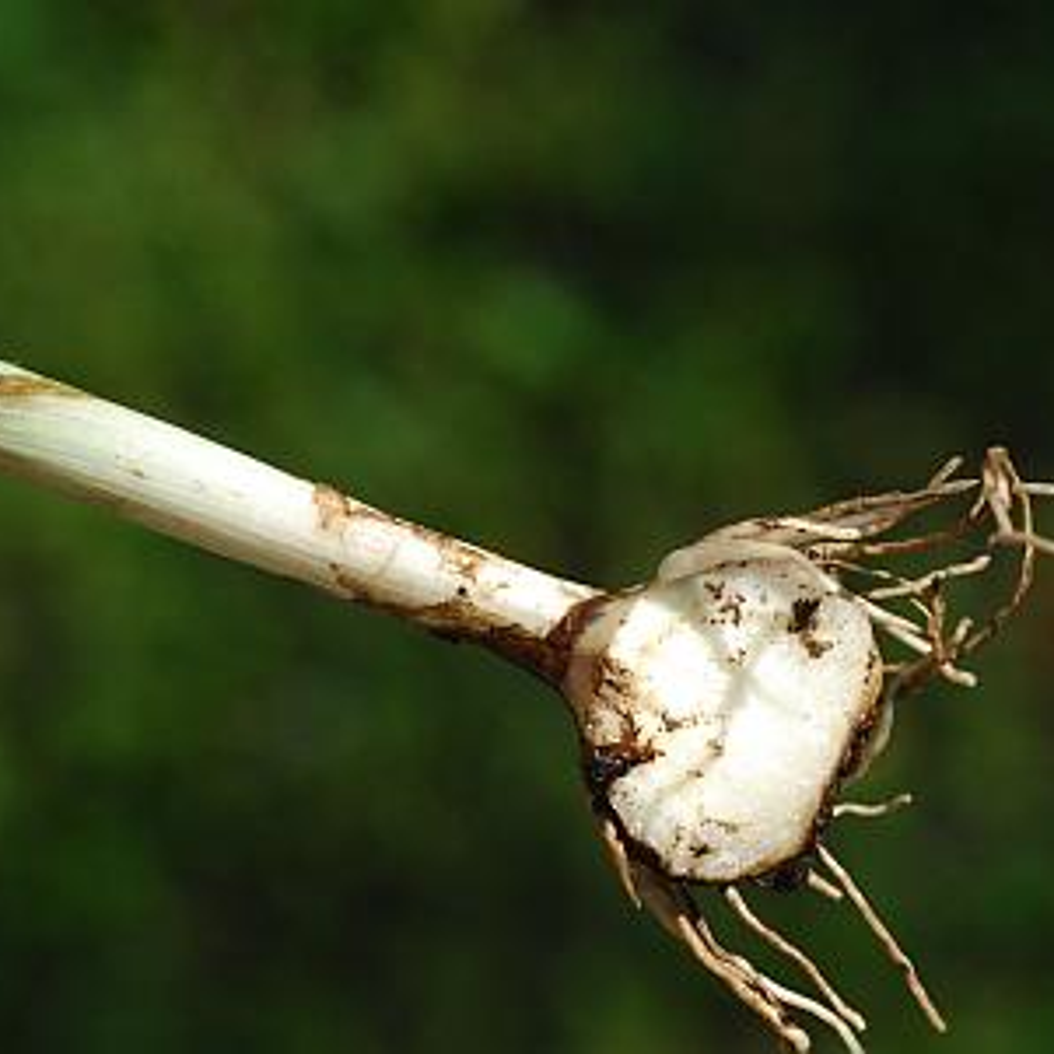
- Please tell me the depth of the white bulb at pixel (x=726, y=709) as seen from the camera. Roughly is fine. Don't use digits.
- seventeen centimetres
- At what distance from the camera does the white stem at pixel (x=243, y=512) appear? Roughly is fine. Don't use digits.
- seventeen centimetres
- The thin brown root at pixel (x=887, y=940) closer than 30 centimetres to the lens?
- yes
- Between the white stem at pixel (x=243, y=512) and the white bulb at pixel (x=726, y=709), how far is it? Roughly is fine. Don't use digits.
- two centimetres
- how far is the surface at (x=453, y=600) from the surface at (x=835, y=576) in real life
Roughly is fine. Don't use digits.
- two centimetres
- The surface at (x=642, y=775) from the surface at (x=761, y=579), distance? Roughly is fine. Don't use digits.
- one centimetre
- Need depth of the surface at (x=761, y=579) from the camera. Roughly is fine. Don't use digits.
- seventeen centimetres
